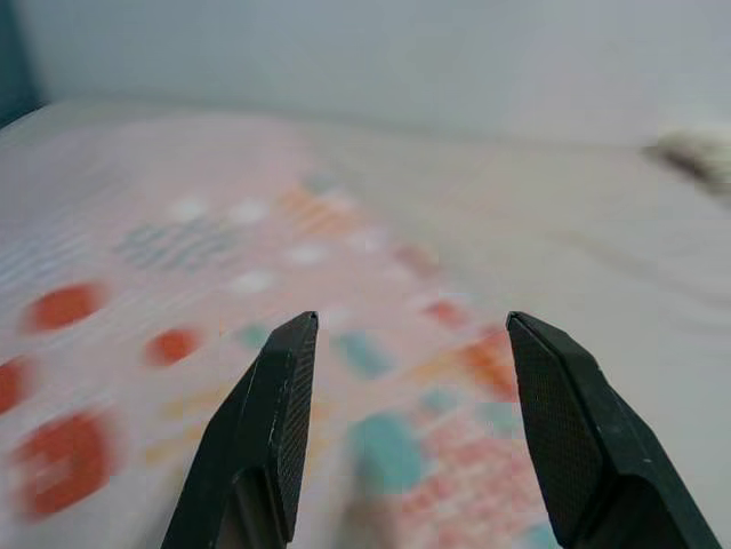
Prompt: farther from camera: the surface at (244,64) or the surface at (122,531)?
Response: surface at (244,64)

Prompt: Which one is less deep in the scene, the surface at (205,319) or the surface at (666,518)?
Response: surface at (666,518)

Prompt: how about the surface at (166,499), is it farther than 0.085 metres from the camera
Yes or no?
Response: yes

